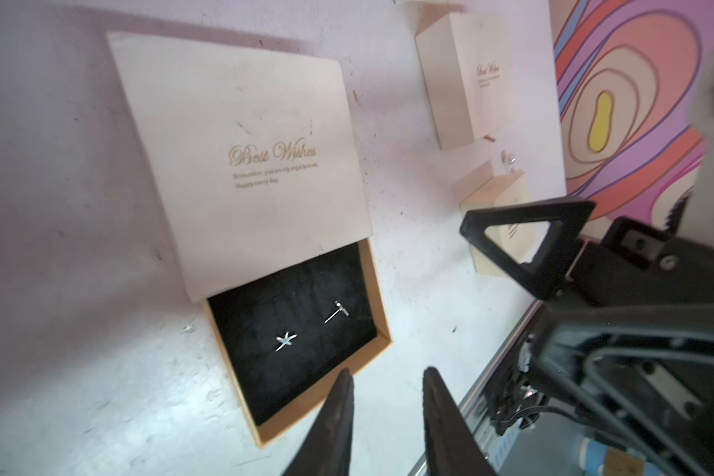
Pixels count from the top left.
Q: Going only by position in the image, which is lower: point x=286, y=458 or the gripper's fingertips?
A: Point x=286, y=458.
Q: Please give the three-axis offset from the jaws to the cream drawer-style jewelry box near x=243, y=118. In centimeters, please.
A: Left: 6.0 cm; up: 7.8 cm; forward: 6.0 cm.
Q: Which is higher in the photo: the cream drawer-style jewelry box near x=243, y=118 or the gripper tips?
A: The cream drawer-style jewelry box near x=243, y=118.
